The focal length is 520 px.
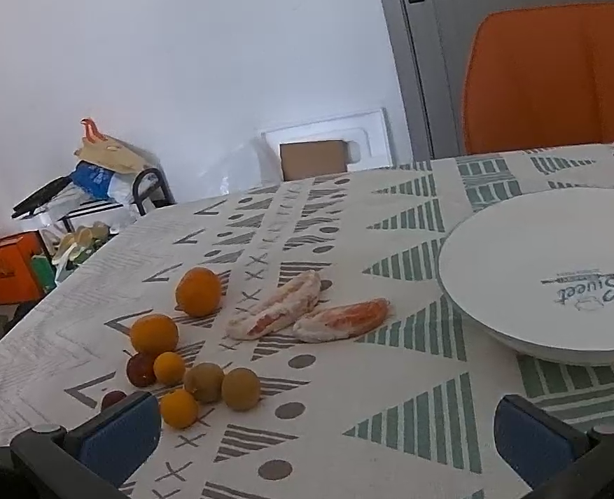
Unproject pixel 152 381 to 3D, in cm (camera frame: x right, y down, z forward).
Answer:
(-11.6, 9.7, 37.1)

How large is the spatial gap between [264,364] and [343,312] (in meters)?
0.07

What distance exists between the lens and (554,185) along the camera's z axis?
19.12 inches

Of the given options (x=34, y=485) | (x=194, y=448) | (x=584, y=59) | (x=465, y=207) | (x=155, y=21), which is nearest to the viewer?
(x=34, y=485)

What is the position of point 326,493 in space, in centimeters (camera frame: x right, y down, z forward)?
(0.9, 12.5, 24.9)

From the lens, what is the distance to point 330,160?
1.90 m

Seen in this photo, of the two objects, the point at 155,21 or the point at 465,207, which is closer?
the point at 465,207

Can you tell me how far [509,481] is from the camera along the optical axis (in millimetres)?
223

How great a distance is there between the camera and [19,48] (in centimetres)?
197.4

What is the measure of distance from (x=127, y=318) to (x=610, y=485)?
46.0 cm

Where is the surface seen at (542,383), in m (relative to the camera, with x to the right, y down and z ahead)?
(0.136, 0.077, 0.273)

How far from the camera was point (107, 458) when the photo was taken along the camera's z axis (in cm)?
9.8

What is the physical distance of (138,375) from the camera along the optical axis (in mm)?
367

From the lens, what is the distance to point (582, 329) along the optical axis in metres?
0.29

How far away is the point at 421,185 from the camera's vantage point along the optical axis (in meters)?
0.56

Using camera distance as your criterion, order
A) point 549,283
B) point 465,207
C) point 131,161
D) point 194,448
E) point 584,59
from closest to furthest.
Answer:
1. point 194,448
2. point 549,283
3. point 465,207
4. point 584,59
5. point 131,161

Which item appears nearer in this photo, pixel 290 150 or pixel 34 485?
pixel 34 485

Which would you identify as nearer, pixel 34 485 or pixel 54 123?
pixel 34 485

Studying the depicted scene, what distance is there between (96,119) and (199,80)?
52.6cm

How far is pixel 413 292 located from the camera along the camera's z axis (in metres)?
0.39

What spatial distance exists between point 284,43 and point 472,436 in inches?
68.74

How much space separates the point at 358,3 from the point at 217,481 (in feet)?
5.60

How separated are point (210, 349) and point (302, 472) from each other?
155mm
